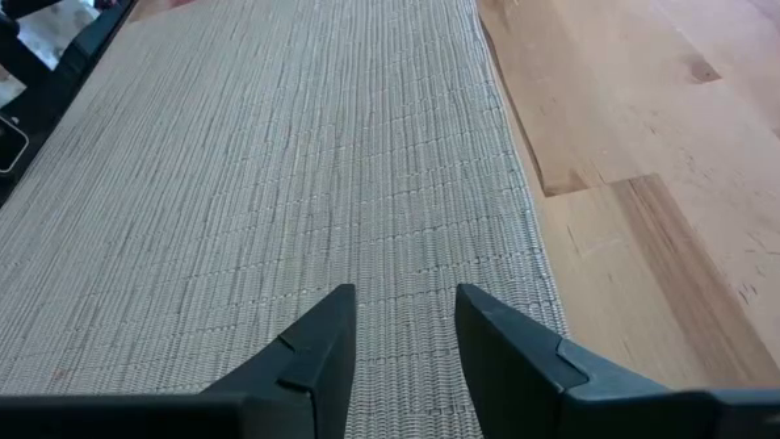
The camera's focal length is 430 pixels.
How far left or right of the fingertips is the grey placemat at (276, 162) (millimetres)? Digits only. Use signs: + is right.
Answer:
-68
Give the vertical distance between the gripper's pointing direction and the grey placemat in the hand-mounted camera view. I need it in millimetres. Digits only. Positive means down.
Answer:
-9
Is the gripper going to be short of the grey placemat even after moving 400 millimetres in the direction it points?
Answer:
no
